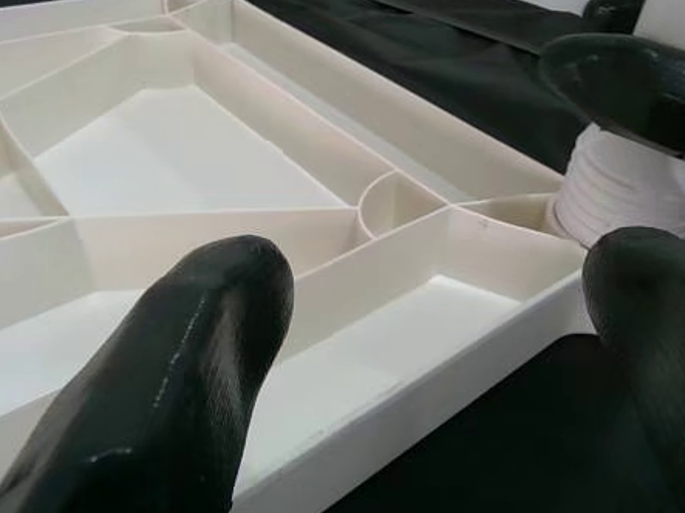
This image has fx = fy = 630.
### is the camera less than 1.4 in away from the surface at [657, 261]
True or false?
false

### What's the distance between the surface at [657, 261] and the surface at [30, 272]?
7.5 in

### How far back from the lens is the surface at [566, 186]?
8.9 in

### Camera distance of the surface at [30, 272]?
8.2 in

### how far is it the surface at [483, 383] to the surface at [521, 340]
0.7 in

